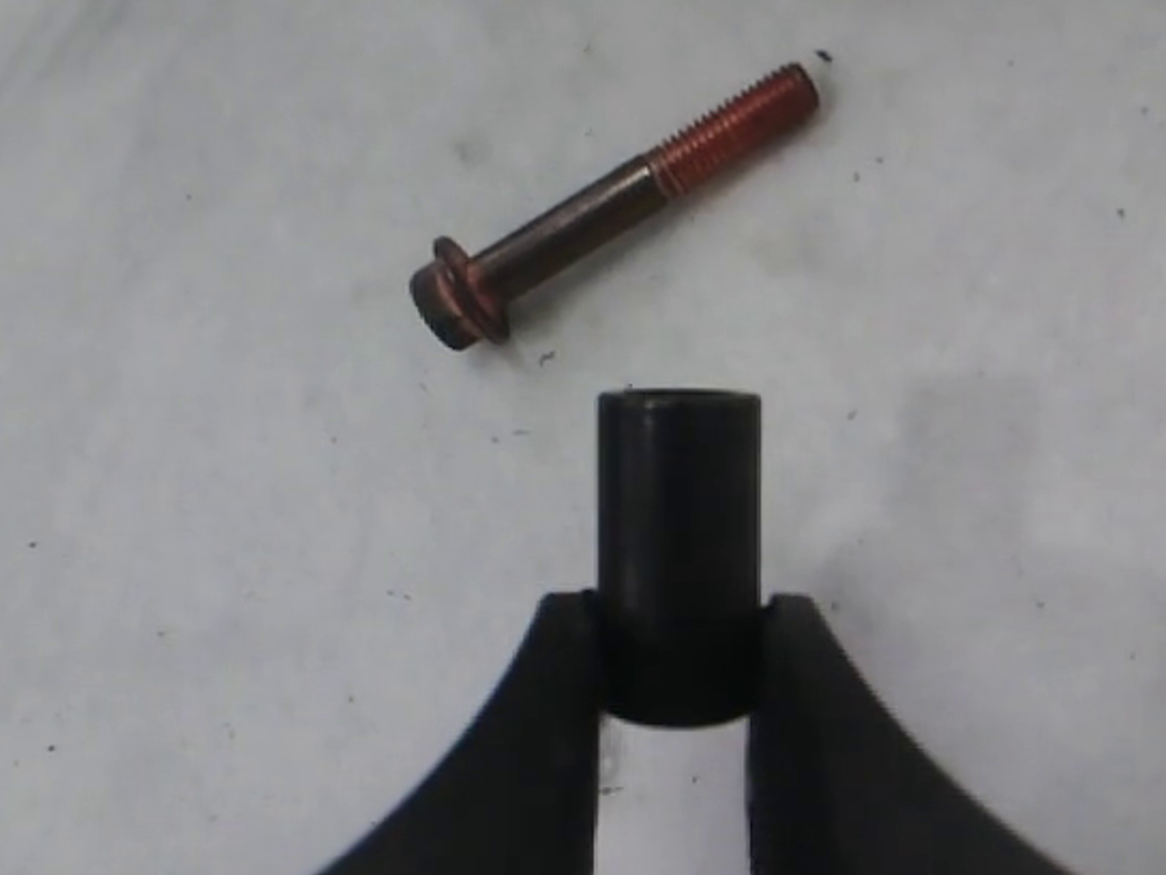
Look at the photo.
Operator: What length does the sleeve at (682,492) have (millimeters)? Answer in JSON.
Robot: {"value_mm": 35}
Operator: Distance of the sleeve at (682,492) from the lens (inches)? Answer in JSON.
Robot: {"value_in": 4.5}
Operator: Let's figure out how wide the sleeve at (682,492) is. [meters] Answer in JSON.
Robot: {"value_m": 0.018}
